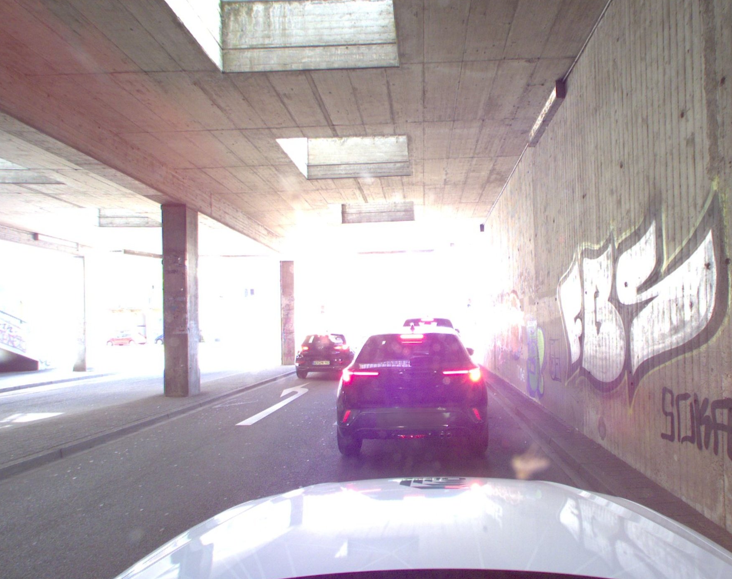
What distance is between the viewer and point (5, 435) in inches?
242

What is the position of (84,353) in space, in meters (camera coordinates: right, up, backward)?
(-10.64, -2.54, -17.32)

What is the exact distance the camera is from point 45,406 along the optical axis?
944 centimetres

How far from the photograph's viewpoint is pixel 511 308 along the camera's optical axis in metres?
9.02

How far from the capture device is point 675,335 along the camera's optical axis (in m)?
2.92

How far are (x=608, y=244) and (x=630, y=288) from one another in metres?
0.69

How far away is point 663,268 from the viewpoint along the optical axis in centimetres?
309

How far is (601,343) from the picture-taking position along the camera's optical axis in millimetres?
4250

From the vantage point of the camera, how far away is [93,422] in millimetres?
6906

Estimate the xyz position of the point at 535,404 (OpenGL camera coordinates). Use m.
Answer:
(3.03, -2.02, -6.64)

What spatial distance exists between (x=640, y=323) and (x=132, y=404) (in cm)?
869

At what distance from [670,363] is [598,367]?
1440 millimetres

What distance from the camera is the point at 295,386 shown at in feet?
34.9

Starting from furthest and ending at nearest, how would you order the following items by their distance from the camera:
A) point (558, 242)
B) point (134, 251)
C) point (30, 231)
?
point (134, 251), point (30, 231), point (558, 242)

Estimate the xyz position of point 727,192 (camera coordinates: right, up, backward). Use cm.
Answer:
(243, 65, -242)

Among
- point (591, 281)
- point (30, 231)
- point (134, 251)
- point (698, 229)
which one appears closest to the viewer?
point (698, 229)

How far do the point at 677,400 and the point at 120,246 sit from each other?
749 inches

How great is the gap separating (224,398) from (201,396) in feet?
1.65

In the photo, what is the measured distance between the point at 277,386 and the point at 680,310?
961 centimetres

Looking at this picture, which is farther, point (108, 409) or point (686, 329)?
point (108, 409)

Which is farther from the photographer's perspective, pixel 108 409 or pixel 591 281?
pixel 108 409

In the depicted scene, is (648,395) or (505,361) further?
(505,361)

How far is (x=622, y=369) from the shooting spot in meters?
3.77
